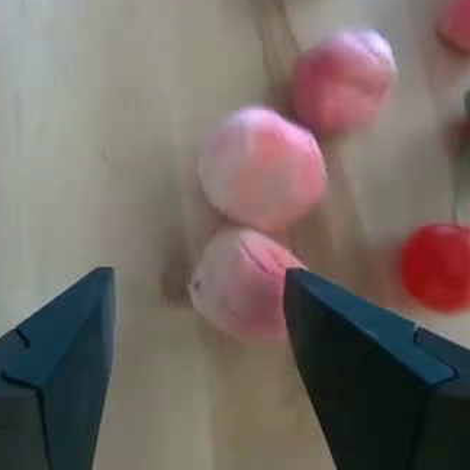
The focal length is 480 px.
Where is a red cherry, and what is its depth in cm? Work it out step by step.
Location: (448, 253)
Edge pixels: (448, 225), (448, 312)
Size in pixels = 312 - 225 = 87 px
Actual size ≈ 2.3 cm
Distance from the camera = focal length × actual size / size in pixels = 480 × 2.3 / 87 = 12.7 cm
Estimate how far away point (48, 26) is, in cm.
15.4
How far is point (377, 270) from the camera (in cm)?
14.0
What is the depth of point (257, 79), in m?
0.15
